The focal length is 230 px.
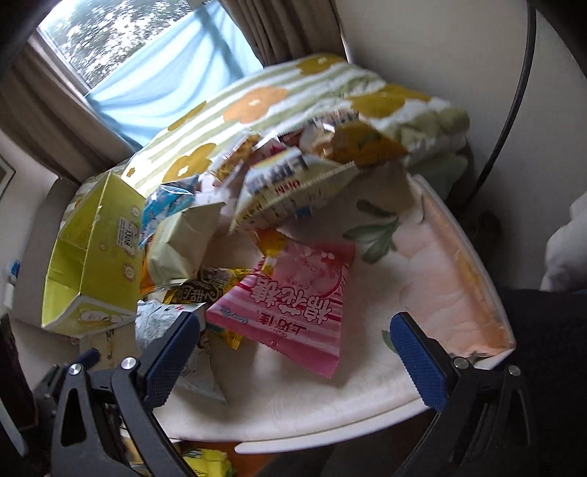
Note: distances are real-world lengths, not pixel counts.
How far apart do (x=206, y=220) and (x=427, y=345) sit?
0.763 ft

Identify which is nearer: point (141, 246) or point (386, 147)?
point (386, 147)

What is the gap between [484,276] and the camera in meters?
0.13

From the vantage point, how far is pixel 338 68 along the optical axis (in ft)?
2.25

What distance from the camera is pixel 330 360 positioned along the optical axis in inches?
6.97

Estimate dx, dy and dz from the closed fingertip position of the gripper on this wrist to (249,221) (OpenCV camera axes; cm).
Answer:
(-3.8, -6.1, 5.3)

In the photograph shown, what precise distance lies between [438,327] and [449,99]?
2.727 ft

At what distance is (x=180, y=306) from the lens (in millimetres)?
195

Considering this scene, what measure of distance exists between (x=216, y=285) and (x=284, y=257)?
0.09m

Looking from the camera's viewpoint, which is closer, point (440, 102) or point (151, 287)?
point (151, 287)

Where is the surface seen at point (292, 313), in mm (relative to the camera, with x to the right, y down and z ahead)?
(-1, 50, 177)

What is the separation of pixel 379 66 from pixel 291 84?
1.545 ft

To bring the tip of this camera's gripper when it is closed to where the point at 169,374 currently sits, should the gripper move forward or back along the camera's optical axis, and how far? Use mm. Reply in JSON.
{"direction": "back", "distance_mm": 57}

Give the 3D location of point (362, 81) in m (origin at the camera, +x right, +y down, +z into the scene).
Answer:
(0.242, -0.599, 0.601)

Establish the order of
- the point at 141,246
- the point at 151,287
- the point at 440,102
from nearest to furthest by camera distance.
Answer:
the point at 151,287
the point at 141,246
the point at 440,102

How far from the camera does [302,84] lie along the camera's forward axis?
72.3cm

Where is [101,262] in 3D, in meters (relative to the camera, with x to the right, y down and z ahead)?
(-0.262, 0.016, 0.224)

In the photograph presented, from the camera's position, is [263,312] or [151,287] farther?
[151,287]

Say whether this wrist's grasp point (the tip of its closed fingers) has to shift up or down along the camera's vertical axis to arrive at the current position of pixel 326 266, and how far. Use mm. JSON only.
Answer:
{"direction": "up", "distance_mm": 24}

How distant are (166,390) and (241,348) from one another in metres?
0.16

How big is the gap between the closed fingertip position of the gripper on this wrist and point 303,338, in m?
0.06

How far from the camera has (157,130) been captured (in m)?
1.18

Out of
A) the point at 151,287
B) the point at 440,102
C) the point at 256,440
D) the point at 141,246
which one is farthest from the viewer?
the point at 440,102

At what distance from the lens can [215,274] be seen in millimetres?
231

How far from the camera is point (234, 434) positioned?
178 millimetres

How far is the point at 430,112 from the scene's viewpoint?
1.268 ft

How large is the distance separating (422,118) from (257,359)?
1.890 ft
